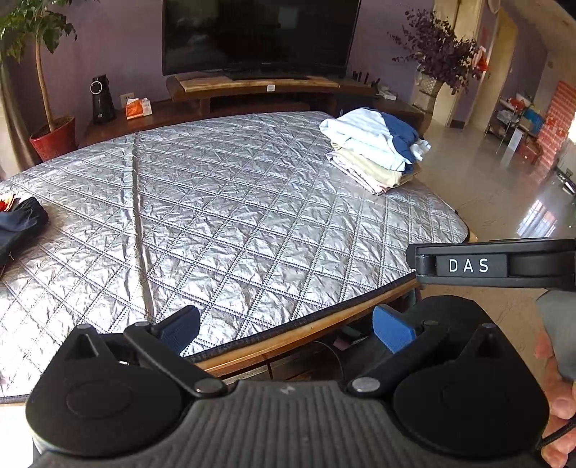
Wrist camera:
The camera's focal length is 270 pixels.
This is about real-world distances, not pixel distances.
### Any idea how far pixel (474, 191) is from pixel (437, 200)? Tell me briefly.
Straight-line distance, pixel (474, 191) to pixel (437, 200): 1.42m.

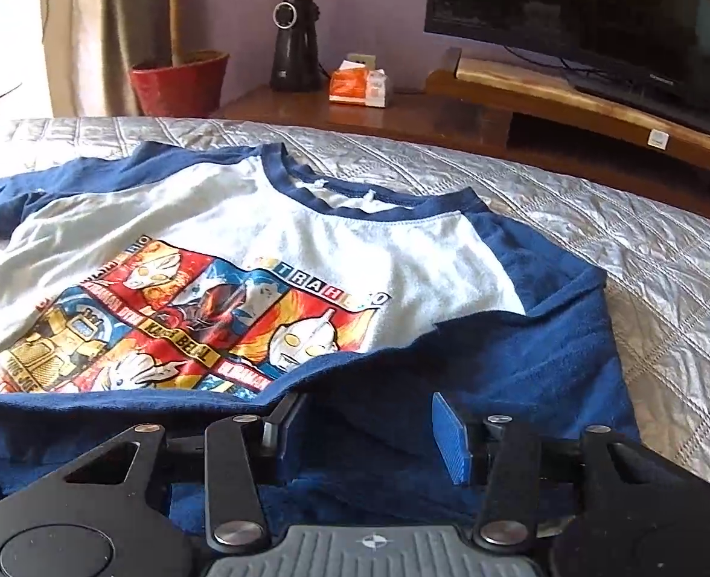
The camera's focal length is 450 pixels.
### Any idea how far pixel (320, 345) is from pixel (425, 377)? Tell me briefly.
Straight-line distance, pixel (320, 345) to pixel (425, 377): 0.05m.

